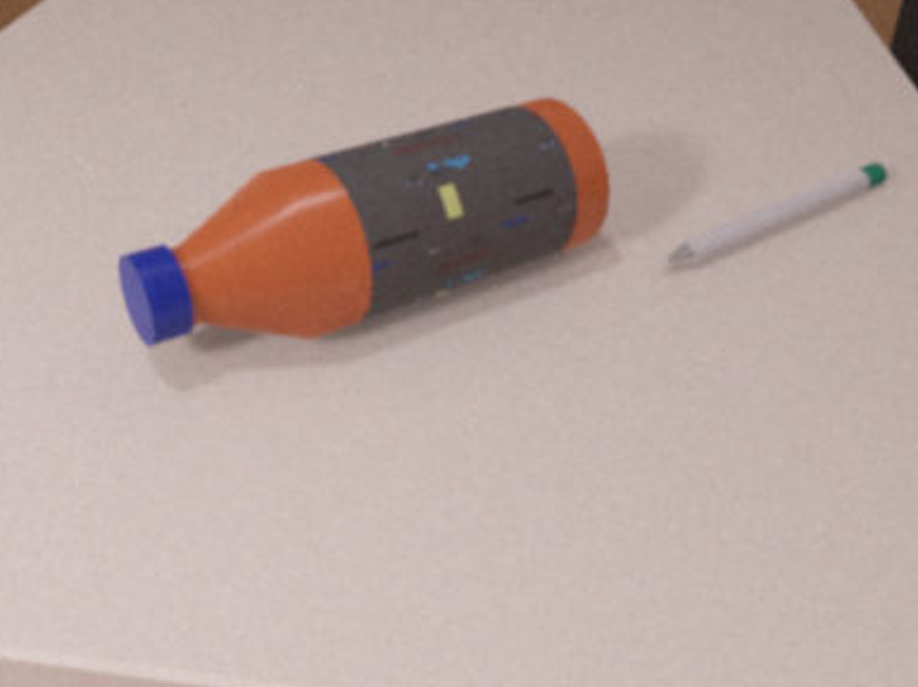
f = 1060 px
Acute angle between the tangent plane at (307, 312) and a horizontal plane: 78°
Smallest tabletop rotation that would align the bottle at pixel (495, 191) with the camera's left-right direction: 35°
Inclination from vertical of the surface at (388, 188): 56°
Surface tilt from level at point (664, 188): 0°
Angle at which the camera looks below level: 36°
